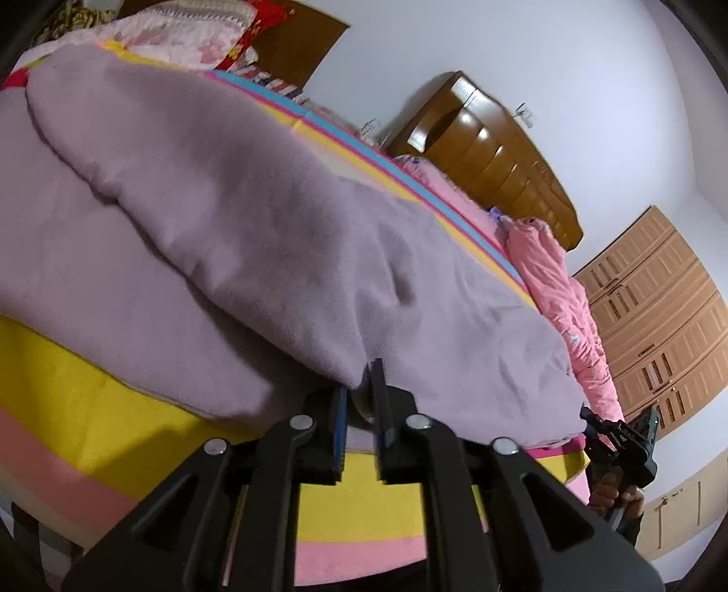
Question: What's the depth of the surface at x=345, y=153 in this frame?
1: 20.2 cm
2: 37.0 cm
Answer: 2

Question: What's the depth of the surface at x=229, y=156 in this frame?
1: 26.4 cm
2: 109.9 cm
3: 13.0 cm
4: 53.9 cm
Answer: 3

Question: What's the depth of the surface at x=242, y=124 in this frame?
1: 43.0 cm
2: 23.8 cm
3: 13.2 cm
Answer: 3

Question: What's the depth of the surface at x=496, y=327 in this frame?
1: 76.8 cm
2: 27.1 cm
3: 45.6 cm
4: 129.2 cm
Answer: 2

